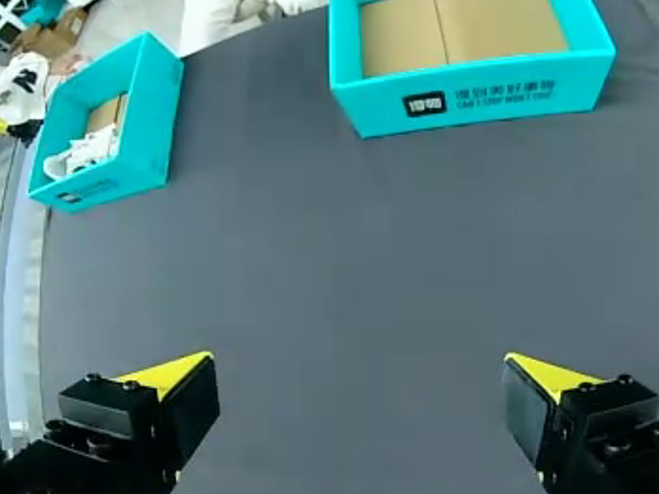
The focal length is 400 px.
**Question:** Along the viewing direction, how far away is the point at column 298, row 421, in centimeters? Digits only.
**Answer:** 54.7

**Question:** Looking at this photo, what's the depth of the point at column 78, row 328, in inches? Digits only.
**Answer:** 29.9

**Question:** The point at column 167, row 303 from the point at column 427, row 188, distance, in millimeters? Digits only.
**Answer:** 486

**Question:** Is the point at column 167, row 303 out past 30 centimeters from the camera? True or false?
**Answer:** true

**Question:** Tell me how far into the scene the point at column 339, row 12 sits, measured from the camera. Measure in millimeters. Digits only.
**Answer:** 529

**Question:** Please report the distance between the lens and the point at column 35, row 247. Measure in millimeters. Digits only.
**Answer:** 900

